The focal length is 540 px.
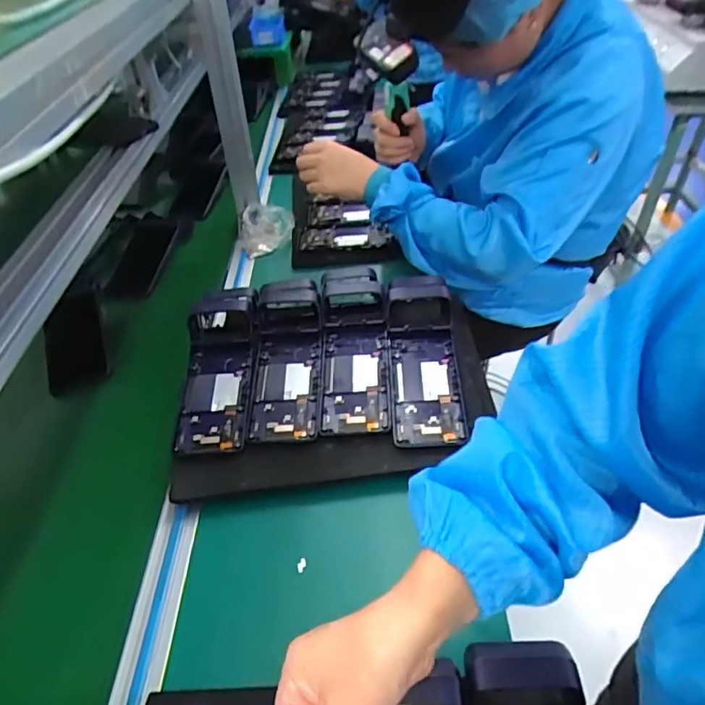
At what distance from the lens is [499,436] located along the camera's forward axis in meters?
0.334

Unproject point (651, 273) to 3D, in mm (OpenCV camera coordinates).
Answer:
(159, -42, 288)

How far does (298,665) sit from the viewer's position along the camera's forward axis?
314 mm

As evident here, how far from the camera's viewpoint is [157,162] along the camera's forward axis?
1.248m

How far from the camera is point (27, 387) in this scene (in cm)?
71.9

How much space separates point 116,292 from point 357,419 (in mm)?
654

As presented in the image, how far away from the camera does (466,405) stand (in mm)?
630

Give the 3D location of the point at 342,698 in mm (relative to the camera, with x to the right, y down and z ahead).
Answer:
(-6, 190, 298)

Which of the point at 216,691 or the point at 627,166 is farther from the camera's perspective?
the point at 627,166

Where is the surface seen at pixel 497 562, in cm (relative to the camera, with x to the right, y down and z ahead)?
(8.1, 11.7, 30.4)

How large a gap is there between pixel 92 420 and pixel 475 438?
627 mm

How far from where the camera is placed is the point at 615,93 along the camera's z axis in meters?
0.748

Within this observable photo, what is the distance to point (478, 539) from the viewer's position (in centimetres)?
30.6

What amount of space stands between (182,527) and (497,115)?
72.2 centimetres

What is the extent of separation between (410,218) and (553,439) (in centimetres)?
55.6

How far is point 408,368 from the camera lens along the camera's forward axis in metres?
0.673

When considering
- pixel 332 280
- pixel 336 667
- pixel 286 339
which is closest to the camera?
pixel 336 667

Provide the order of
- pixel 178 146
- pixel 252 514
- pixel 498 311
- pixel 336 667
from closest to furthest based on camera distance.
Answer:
pixel 336 667 < pixel 252 514 < pixel 498 311 < pixel 178 146

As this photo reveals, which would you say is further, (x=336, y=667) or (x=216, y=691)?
(x=216, y=691)

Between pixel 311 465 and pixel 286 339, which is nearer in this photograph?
pixel 311 465

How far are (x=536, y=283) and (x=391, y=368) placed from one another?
1.556 ft

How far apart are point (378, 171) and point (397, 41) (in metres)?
0.189

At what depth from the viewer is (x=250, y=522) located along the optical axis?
0.554m
